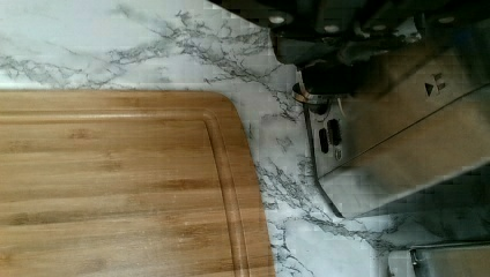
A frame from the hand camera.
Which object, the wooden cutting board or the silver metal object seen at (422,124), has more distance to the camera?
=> My answer is the wooden cutting board.
